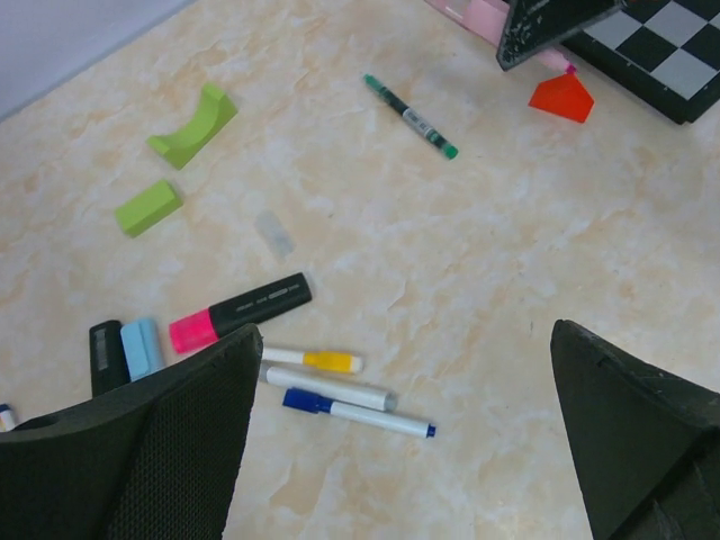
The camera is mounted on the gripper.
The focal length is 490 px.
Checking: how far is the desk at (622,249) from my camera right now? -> The desk at (622,249) lies at roughly 0.333 m from the camera.
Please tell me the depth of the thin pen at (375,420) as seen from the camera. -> The scene depth at the thin pen at (375,420) is 0.320 m.
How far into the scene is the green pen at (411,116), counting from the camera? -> The green pen at (411,116) has a depth from the camera of 0.403 m.
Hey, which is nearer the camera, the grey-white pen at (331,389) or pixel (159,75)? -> Looking at the grey-white pen at (331,389) and pixel (159,75), what sits nearer the lens is the grey-white pen at (331,389).
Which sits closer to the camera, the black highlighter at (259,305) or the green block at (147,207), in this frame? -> Between the black highlighter at (259,305) and the green block at (147,207), the one more in the foreground is the black highlighter.
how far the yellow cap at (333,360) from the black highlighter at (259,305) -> The direct distance between the yellow cap at (333,360) and the black highlighter at (259,305) works out to 0.070 m.
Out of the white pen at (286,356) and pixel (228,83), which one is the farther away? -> Of the two, the white pen at (286,356) and pixel (228,83), the farther is pixel (228,83).
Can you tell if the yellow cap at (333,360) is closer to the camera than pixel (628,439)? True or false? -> false
